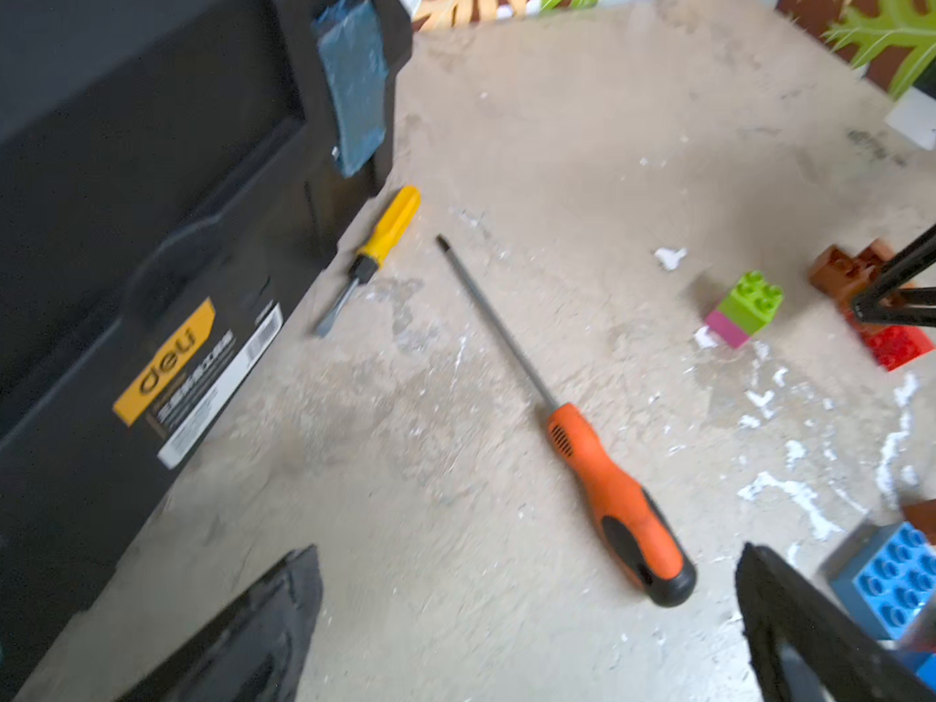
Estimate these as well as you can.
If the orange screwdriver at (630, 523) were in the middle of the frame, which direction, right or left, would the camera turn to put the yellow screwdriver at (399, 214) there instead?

left

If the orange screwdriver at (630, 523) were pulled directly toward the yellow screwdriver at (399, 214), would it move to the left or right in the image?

left

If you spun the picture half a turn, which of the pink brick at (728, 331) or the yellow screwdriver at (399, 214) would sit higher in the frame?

the pink brick

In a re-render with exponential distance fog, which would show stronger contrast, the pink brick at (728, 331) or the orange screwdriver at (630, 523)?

the orange screwdriver

